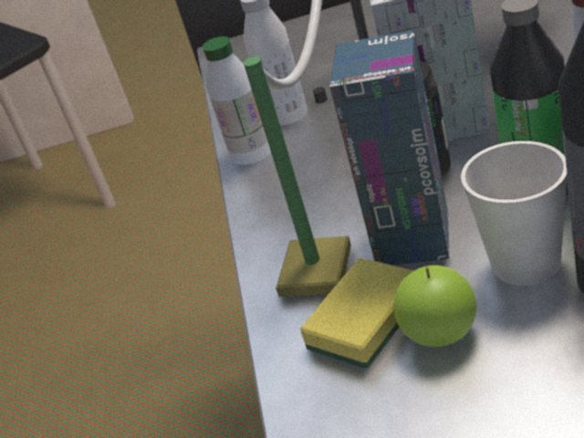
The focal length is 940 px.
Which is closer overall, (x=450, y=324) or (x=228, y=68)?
(x=450, y=324)

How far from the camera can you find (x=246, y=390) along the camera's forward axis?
172.0 cm

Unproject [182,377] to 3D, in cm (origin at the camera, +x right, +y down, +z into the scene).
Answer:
(-20.8, 30.2, 178.9)

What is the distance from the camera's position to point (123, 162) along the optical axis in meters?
2.512

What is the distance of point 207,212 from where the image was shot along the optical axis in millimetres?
2222

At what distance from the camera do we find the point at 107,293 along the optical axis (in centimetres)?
206.4

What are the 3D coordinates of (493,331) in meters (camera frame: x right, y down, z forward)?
(0.162, 0.091, 0.754)

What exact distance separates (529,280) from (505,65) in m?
0.184

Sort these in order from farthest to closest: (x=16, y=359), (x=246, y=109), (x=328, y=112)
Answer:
(x=16, y=359) > (x=328, y=112) > (x=246, y=109)

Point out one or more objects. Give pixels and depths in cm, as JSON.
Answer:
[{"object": "bottle", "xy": [234, 103], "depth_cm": 100.5}]

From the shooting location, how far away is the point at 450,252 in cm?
84.5

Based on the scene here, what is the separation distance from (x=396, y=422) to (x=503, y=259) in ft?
0.550

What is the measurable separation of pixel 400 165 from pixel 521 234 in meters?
0.114

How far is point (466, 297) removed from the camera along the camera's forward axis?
727 millimetres

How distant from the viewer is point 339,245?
86.7 cm

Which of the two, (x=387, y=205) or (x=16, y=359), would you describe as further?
(x=16, y=359)

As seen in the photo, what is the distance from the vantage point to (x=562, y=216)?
75.6cm

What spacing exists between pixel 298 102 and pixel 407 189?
32.9cm
